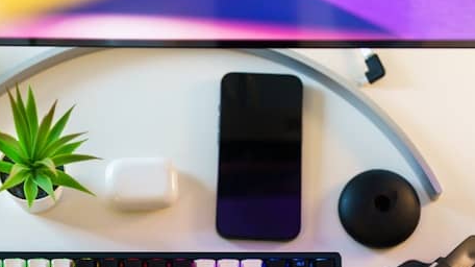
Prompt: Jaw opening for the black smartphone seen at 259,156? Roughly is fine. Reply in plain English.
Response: A grasp on the black smartphone seen at 259,156 requires a jaw opening of about 7 centimeters.

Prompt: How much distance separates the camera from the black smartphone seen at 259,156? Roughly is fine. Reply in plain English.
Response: Along the camera's viewing axis, the black smartphone seen at 259,156 is 88 centimeters out.

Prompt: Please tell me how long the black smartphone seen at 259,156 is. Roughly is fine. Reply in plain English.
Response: The estimate for the length of the black smartphone seen at 259,156 is 14 centimeters.

